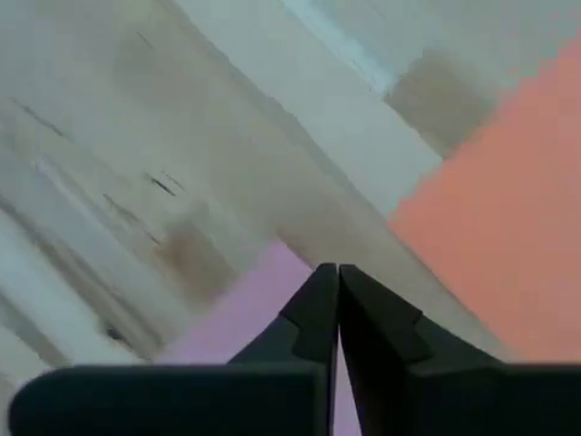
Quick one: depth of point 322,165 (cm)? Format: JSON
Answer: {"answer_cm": 18.6}
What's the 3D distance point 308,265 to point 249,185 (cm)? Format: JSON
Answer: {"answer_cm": 4.7}
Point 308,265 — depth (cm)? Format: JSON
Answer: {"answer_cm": 18.6}
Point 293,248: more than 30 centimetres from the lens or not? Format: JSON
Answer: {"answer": false}
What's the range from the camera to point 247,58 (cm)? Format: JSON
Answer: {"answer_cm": 19.0}
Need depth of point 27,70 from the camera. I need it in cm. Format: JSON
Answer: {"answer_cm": 19.7}
